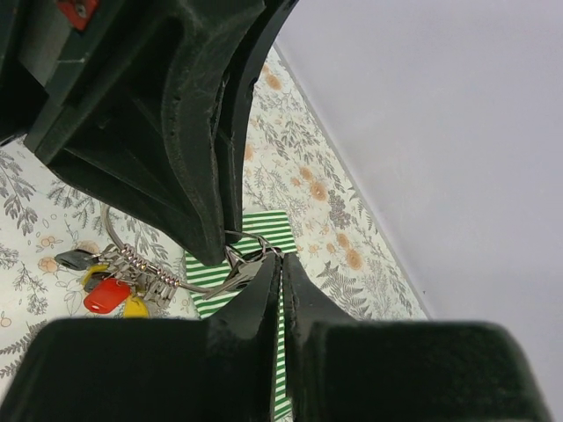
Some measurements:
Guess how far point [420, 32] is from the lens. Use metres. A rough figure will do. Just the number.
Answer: 0.60
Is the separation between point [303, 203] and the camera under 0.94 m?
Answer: yes
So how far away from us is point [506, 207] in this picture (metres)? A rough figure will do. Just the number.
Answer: 0.58
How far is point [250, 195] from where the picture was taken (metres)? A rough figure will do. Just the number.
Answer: 0.57
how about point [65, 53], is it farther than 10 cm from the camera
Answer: no
